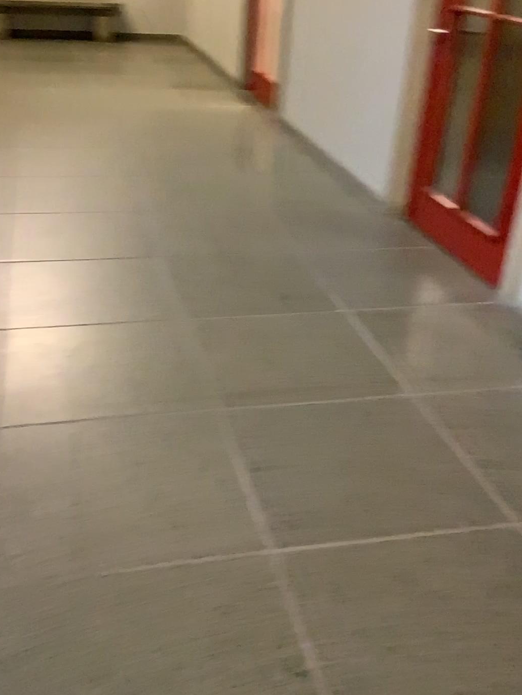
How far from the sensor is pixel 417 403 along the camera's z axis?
275 cm

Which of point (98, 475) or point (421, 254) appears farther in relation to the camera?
point (421, 254)

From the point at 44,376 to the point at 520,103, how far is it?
2249 mm

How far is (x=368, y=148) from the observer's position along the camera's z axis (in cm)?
468

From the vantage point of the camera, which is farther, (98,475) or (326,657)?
(98,475)

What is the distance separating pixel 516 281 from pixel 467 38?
4.52ft

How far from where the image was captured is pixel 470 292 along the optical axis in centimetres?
364

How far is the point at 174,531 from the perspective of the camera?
2.10 metres

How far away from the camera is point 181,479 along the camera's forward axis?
7.54 feet

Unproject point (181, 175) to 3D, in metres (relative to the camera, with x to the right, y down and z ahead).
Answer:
(-0.49, -1.07, 4.94)

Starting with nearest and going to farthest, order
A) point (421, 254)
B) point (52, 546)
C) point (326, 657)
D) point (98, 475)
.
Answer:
1. point (326, 657)
2. point (52, 546)
3. point (98, 475)
4. point (421, 254)

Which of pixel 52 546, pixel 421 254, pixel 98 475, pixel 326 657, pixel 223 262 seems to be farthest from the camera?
pixel 421 254

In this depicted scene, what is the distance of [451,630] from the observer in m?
1.86

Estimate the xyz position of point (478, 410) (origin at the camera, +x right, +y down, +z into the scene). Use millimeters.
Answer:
(732, 212, 2730)

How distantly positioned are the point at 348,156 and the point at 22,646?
384cm

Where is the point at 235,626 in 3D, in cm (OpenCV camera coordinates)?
(-6, 63, 182)

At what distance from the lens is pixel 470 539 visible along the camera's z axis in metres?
2.14

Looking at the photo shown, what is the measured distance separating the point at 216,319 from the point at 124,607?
154 cm

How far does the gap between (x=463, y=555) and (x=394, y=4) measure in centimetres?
322

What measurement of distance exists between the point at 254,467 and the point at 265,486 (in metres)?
0.09

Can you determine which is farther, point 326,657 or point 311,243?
point 311,243

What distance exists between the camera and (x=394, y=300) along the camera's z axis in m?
3.49

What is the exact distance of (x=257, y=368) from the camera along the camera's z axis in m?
2.89
